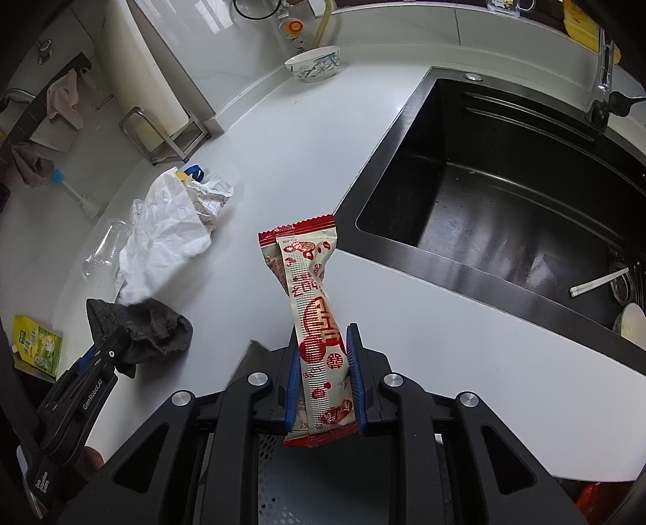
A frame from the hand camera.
**Question:** So is the black sink at (505,210) further from the camera than 0.2 metres, would you say? (Y/N)
**Answer:** Y.

**Question:** Is the spot at (493,157) in front of the cloth at (145,323), as seen from the camera? (Y/N)
**Answer:** N.

**Question:** Need to know the nearer one: the spot at (242,403) or the spot at (307,485).
**Answer:** The spot at (242,403).

**Question:** Which is nearer in depth, the spot at (502,357) or the spot at (189,86)?
**Answer:** The spot at (502,357).

**Question:** Compare the spot at (306,129) with the spot at (377,280): which one is closer to the camera?
**Answer:** The spot at (377,280).

**Question:** Find the real distance, not the image one, between the black sink at (505,210) and the spot at (306,129). No need to be exact.
**Answer:** 0.37 metres.

